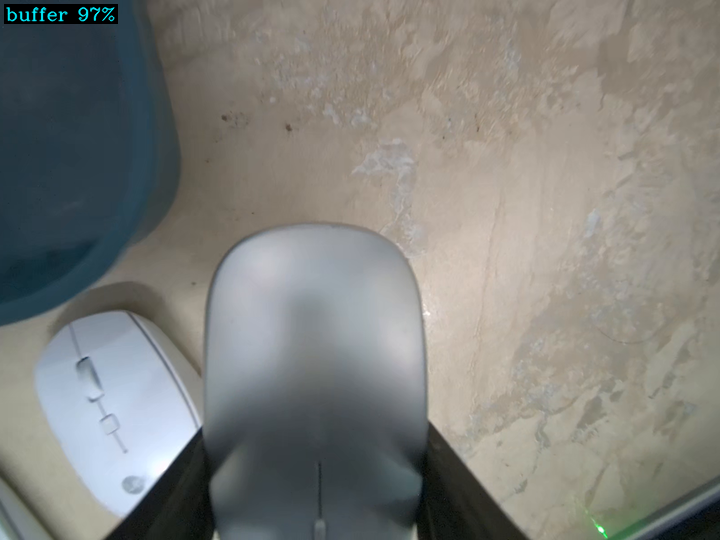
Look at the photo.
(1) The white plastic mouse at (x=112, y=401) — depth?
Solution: I'd estimate 115 millimeters.
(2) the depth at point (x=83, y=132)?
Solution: That's 107 millimeters.
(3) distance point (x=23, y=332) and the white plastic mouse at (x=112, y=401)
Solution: Roughly 52 millimeters.
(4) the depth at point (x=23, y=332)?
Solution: Roughly 115 millimeters from the viewpoint.
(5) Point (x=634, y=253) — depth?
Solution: 204 millimeters, roughly.
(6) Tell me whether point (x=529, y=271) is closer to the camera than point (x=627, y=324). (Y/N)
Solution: Y.
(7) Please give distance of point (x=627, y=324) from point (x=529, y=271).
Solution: Roughly 81 millimeters in a straight line.
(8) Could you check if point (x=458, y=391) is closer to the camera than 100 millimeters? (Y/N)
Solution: N.
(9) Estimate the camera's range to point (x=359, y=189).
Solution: I'd say 148 millimeters.
